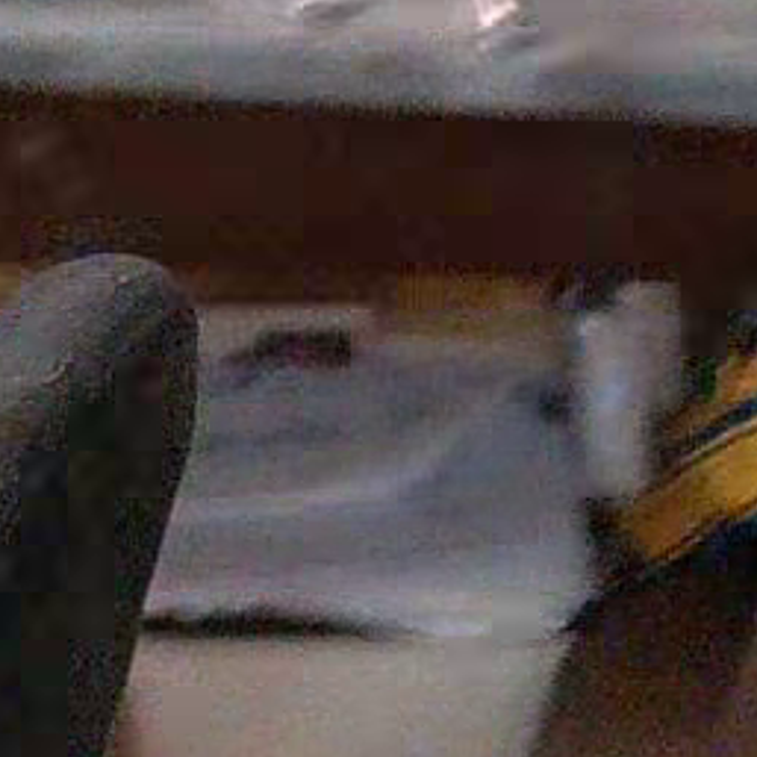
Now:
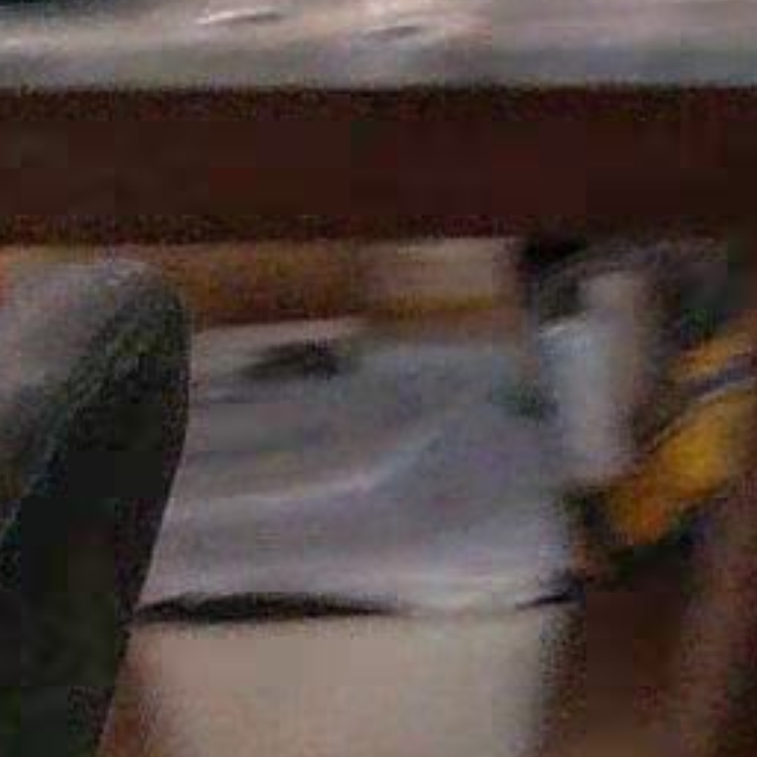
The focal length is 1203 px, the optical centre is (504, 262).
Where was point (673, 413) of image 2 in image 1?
[707, 427]
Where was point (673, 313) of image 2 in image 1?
[714, 315]
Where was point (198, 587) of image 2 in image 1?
[191, 599]
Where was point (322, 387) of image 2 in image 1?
[328, 374]
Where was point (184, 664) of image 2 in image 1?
[171, 675]
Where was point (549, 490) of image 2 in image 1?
[566, 505]
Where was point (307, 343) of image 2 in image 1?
[316, 327]
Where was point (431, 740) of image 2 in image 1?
out of view
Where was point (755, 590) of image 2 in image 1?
out of view
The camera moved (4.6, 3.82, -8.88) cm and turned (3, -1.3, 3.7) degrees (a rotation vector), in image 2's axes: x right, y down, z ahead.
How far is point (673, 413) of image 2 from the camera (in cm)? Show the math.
Match in image 1: (707, 427)
Lens distortion: small
Corrected for the turn = (707, 427) rotated by (-3, 1.3, -3.7) degrees = (749, 478)
Parallax in x = 749 − 673 = 76 px
Pixels from centre = 749 − 504 = 245 px
Depth = (focal length × move right − pixels from centre × move ahead) ÷ parallax = (1203 × 4.6 − 245 × (-8.88)) ÷ 76 = (5533.8 − (-2175.6)) ÷ 76 = 7709.4 ÷ 76 = 101.4 cm
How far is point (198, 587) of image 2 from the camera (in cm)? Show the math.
Match in image 1: (191, 599)
Lens distortion: small
Corrected for the turn = (191, 599) rotated by (-3, 1.3, -3.7) degrees = (240, 685)
Parallax in y = 685 − 587 = 98 px
Pixels from centre = 685 − 262 = 423 px
Depth = (focal length × move down − pixels from centre × move ahead) ÷ parallax = (1203 × 3.82 − 423 × (-8.88)) ÷ 98 = (4595.46 − (-3756.24)) ÷ 98 = 8351.7 ÷ 98 = 85.2 cm
